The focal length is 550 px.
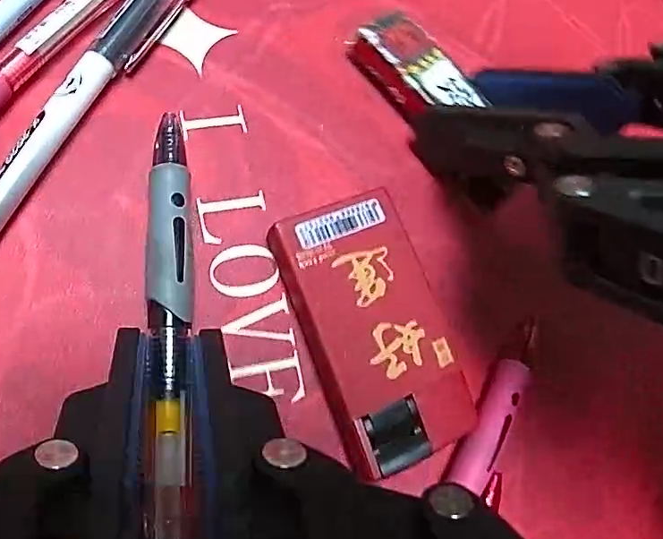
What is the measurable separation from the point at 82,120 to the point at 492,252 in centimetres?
12.4

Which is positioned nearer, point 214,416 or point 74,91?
point 214,416

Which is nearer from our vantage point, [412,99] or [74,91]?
[74,91]

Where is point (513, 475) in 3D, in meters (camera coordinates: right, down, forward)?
(0.055, 0.058, 0.145)

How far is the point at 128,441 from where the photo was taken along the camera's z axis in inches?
3.16

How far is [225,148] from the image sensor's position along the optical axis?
144mm

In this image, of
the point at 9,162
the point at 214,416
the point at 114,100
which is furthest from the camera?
the point at 114,100

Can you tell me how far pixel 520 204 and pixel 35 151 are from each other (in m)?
0.14

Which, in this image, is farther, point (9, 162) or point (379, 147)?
point (379, 147)

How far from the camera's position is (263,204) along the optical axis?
0.470ft

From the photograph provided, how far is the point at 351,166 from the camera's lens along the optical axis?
0.508ft

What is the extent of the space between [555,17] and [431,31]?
0.246 feet

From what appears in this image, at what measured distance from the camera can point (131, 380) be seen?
0.10 m

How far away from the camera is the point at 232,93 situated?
150 mm

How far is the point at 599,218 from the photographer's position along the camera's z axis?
87 mm

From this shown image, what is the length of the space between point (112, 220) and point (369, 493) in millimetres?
91

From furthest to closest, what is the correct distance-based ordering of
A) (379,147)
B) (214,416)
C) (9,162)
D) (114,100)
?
(379,147) > (114,100) > (9,162) > (214,416)

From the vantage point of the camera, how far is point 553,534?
0.14 metres

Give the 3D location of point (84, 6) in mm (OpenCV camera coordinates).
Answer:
(-68, -77, 134)

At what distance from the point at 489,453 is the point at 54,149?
13.7cm

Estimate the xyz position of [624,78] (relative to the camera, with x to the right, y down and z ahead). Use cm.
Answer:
(8.9, -5.0, 13.7)

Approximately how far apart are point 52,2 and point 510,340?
17.3 cm

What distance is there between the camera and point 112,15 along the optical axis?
0.475 feet
